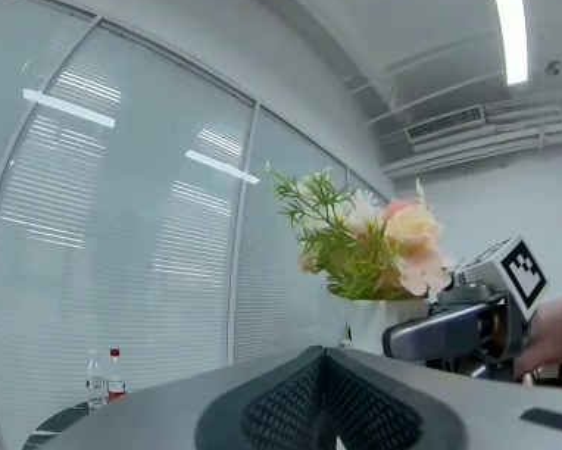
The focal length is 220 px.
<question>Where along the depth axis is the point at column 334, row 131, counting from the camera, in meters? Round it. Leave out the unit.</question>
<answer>2.1</answer>
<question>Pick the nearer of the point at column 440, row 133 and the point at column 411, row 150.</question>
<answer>point at column 440, row 133</answer>
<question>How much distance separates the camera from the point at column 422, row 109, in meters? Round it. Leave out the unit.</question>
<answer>2.3</answer>
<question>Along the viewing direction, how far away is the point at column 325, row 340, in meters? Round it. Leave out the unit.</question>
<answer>1.5</answer>
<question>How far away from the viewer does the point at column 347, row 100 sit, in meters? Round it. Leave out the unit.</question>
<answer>2.4</answer>
